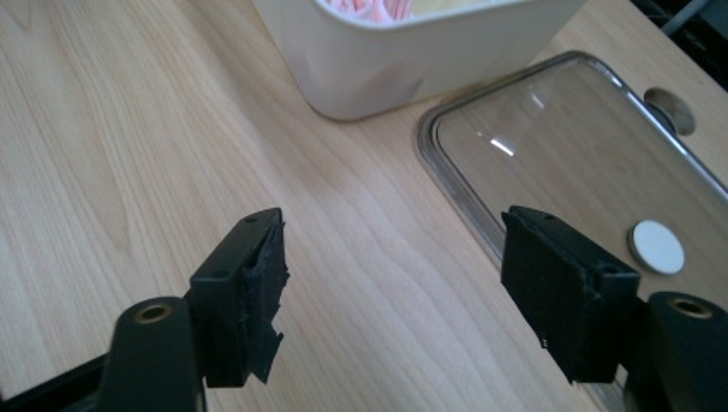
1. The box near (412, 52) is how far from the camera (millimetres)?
182
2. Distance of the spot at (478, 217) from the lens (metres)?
0.220
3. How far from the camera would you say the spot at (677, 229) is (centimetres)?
25.3
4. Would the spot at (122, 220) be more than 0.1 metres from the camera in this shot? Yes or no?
Yes.
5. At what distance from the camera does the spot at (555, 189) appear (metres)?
0.242
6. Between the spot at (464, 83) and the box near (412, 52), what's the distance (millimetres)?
81
